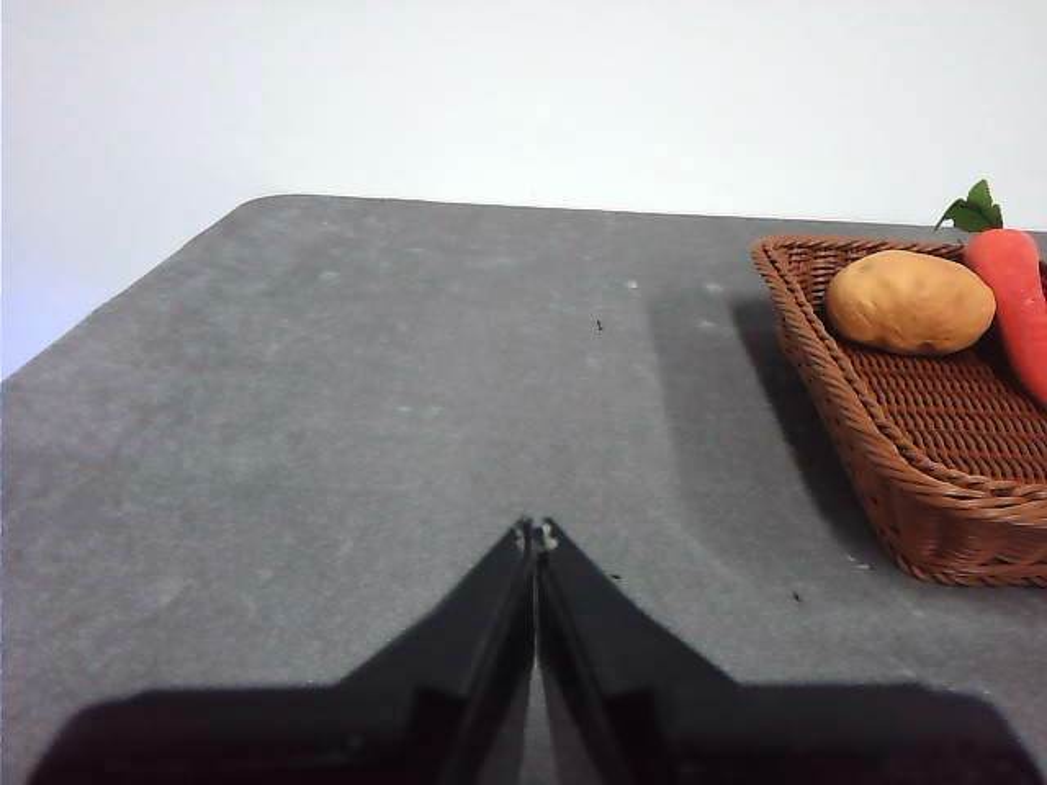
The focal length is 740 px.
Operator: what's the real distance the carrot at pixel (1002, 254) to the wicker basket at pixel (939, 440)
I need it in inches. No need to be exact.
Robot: 6 in.
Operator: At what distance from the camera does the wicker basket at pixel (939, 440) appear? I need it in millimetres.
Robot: 383 mm.
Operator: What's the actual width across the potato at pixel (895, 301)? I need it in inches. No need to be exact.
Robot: 2 in.
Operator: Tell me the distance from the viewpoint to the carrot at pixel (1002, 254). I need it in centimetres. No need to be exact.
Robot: 46 cm.
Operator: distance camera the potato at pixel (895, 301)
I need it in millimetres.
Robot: 440 mm.
